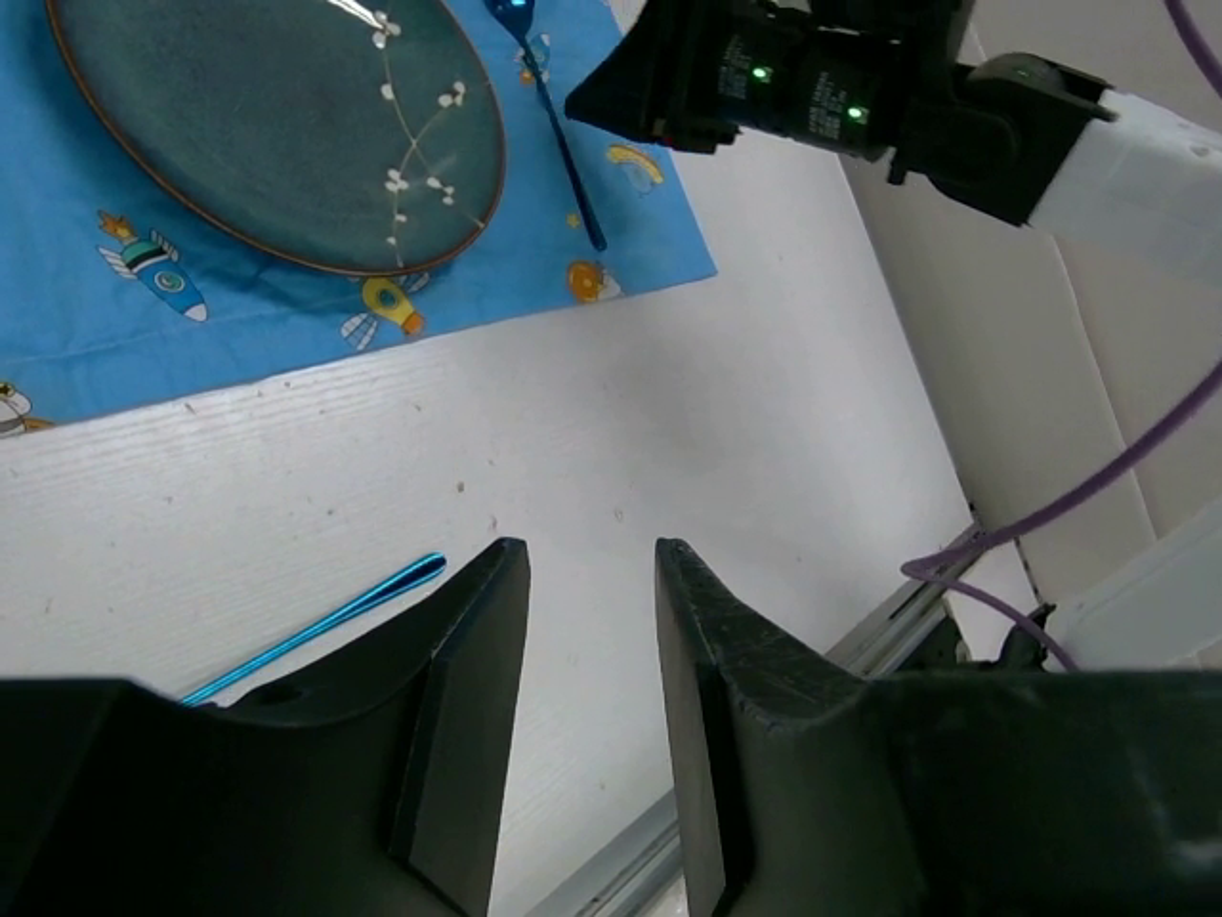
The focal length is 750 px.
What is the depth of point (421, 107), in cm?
41.8
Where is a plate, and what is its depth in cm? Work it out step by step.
Location: (329, 128)
Edge pixels: (117, 137), (503, 137)
Apparent span = 503 - 117 = 386 px
Actual span ≈ 19.7 cm
Distance from the camera = focal length × actual span / apparent span = 750 × 19.7 / 386 = 38.3 cm
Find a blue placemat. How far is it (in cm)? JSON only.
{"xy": [104, 333], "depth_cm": 30.0}
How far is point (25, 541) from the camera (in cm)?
26.9
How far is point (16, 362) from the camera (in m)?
0.279
